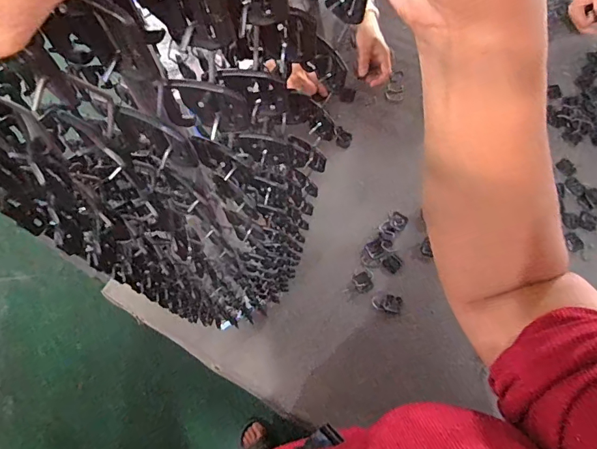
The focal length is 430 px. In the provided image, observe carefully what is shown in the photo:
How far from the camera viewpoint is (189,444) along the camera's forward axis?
129.5 cm

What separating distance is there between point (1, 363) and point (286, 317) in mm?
1104

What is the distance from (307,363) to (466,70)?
0.650 metres

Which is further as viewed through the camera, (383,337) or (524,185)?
(383,337)

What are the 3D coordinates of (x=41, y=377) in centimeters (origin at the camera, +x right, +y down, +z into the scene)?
(-79.9, 47.5, 134.9)

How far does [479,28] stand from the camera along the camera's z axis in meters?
0.165

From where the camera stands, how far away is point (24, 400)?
131.9 centimetres

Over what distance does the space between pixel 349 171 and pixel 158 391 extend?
0.997m

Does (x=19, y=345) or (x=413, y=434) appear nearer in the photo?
(x=413, y=434)

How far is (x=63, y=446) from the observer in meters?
1.271

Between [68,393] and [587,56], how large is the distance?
5.404 feet

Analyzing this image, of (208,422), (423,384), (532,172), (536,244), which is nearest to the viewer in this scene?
(532,172)

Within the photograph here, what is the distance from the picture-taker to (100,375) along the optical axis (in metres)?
1.371

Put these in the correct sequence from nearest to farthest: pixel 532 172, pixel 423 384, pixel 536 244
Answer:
1. pixel 532 172
2. pixel 536 244
3. pixel 423 384

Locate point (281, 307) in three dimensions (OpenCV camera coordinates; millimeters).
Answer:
(-31, 150, 789)

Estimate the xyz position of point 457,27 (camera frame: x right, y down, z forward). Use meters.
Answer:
(0.062, -0.077, 0.169)

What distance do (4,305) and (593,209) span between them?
166.6cm

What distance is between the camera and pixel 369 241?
2.650 feet

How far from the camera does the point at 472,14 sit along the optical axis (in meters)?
0.158

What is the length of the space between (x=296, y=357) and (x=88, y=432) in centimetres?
90.3

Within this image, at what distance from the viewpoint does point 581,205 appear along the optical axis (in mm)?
834

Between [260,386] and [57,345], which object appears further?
[57,345]

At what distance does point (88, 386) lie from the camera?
1.354 m
